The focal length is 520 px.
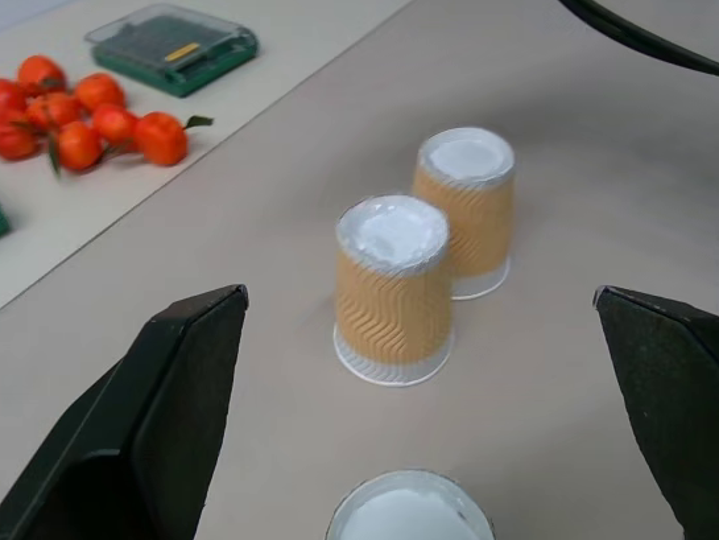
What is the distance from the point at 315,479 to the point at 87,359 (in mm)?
156

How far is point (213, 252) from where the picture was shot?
0.361 meters

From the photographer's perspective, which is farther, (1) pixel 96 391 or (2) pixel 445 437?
(2) pixel 445 437

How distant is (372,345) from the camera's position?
0.273 metres

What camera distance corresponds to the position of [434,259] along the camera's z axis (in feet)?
0.798

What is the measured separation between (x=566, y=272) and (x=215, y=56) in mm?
409

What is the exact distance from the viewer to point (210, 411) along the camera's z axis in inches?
3.23

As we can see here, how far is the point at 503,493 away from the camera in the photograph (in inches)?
9.39

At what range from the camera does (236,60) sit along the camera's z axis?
1.767 ft

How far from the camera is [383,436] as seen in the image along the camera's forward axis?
26.4cm

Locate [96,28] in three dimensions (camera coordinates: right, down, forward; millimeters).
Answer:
(-318, -293, 630)

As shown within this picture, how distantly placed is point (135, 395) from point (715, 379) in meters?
0.076

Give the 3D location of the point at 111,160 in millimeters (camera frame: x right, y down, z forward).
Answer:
(-206, -91, 435)

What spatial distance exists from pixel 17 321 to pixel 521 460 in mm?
309

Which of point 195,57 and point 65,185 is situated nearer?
point 65,185

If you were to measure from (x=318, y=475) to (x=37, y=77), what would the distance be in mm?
463

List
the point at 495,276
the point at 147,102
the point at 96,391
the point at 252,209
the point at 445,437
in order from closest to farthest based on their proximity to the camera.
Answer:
the point at 96,391
the point at 445,437
the point at 495,276
the point at 252,209
the point at 147,102

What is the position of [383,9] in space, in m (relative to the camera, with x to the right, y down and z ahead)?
(0.029, -0.316, 0.625)

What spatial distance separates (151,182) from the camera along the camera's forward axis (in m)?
0.414

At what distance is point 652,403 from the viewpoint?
0.272 ft

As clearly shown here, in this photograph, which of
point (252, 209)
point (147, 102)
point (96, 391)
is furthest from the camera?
point (147, 102)

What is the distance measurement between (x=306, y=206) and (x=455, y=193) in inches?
5.53

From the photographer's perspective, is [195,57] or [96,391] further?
[195,57]
